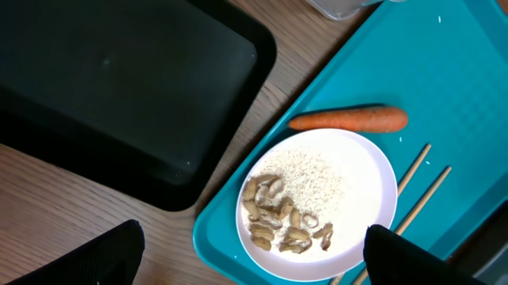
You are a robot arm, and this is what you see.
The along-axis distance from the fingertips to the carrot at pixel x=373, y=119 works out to 18.2 cm.
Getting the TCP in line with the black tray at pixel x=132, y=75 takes 11.4 cm to the left and 2.4 cm up.
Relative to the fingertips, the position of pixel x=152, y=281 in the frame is lower.
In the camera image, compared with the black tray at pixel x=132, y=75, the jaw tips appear lower.
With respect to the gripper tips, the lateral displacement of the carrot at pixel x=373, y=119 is 12.5 cm to the right.
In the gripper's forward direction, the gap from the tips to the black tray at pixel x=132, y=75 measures 17.3 cm.
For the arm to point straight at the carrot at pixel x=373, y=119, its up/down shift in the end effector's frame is 2.3 cm down.
